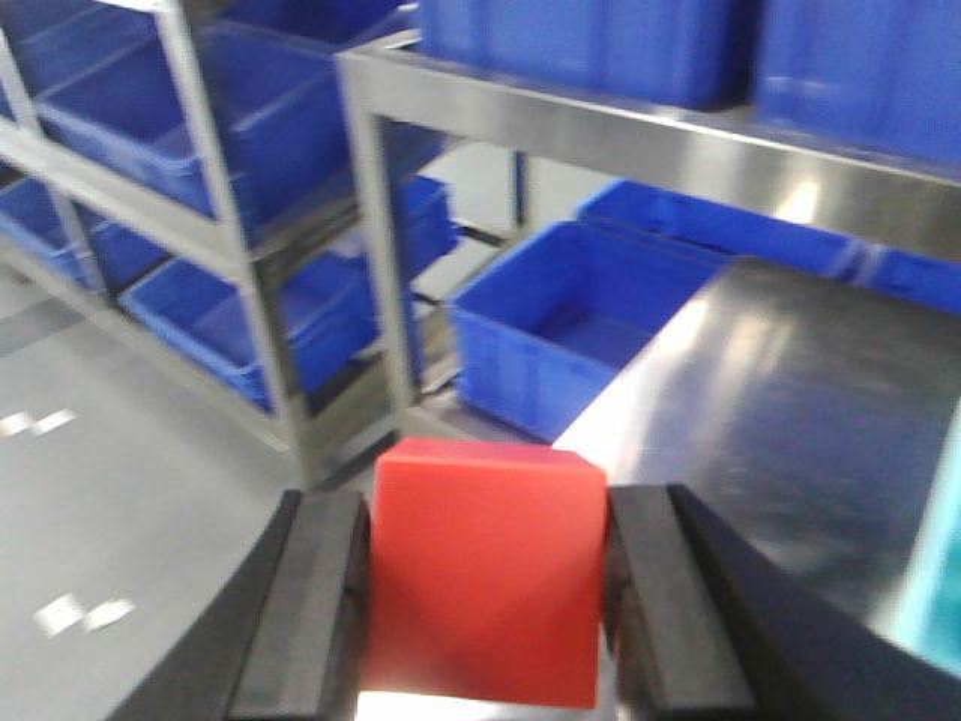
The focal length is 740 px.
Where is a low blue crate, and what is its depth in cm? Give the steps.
Pixel: (548, 323)
Endpoints: (470, 403), (628, 239)
Size in pixels = √((628 − 470)² + (403 − 239)²) = 228 px
True size ≈ 36.0 cm
Distance from the camera = focal length × true size / size in pixels = 740 × 36.0 / 228 = 116.8 cm
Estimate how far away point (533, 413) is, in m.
1.017
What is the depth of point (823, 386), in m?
0.494
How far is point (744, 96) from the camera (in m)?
0.686
